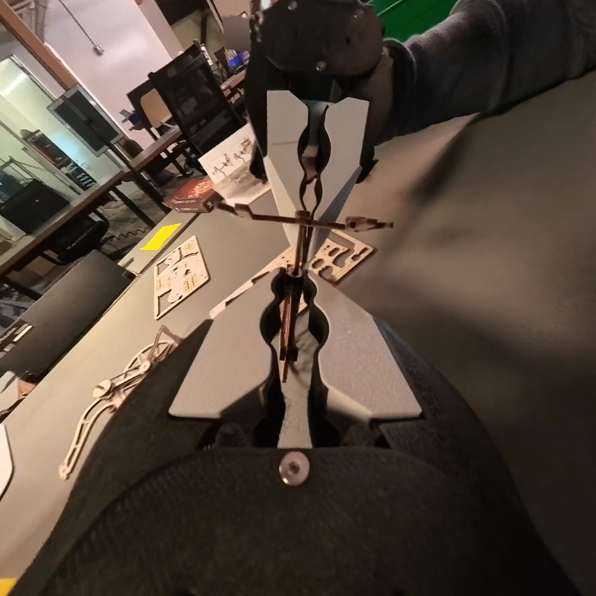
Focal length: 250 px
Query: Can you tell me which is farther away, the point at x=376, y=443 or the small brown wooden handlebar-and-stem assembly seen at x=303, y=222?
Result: the small brown wooden handlebar-and-stem assembly seen at x=303, y=222
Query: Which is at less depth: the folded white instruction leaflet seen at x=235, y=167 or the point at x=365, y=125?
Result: the point at x=365, y=125
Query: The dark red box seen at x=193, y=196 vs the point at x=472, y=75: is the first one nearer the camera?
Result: no
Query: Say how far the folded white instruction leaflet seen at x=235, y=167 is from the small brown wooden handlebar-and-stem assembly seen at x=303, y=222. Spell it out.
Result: forty-three centimetres
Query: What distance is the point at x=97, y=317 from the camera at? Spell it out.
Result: fifty centimetres
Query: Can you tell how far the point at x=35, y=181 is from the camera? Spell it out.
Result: two hundred thirty-one centimetres
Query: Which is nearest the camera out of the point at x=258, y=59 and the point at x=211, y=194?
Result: the point at x=258, y=59
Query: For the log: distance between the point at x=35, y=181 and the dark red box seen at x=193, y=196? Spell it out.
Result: two hundred ninety-six centimetres
